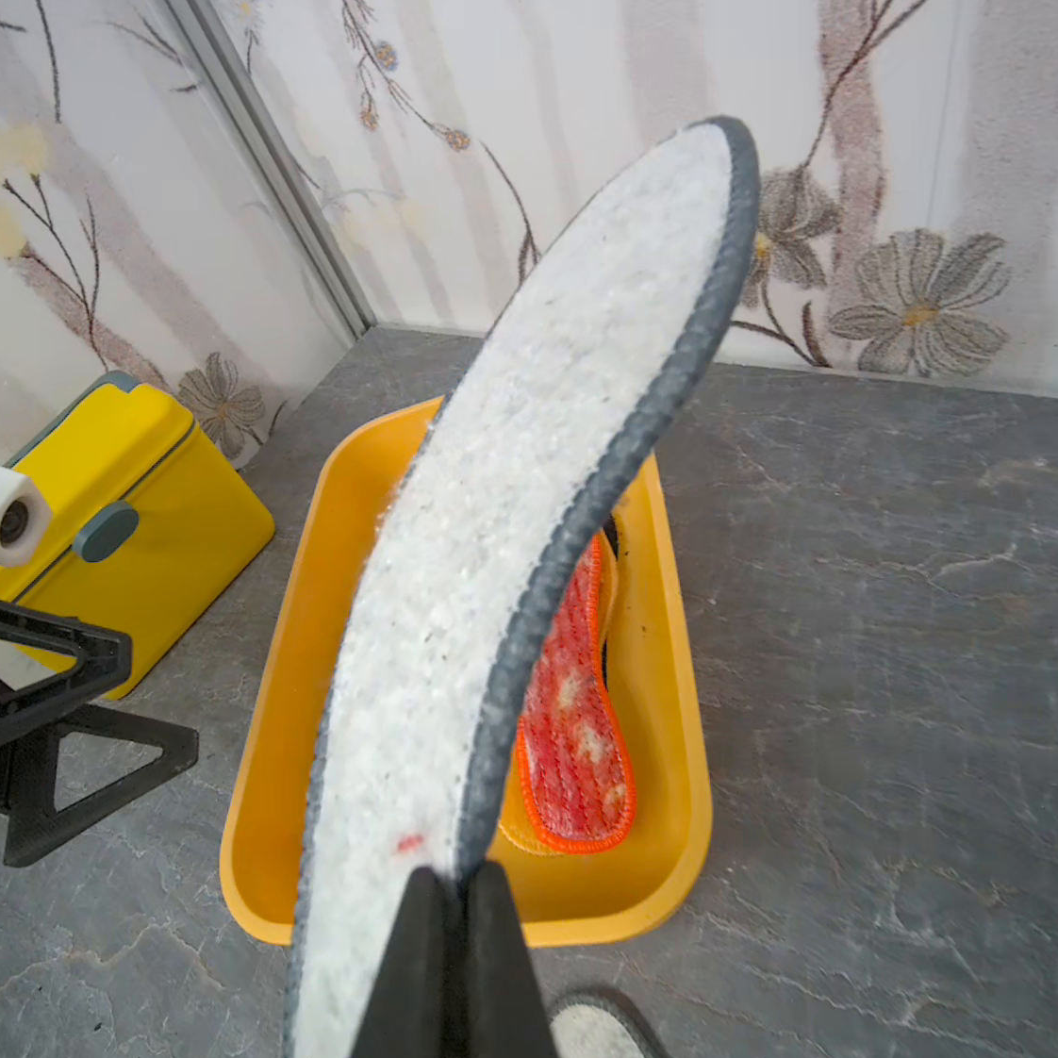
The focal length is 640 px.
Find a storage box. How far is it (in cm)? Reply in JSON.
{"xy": [160, 523], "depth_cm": 51.6}
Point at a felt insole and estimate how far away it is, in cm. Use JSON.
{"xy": [487, 594], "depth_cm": 11.4}
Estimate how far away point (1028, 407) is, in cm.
37.8
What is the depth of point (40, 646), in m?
0.197
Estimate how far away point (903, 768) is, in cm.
29.8
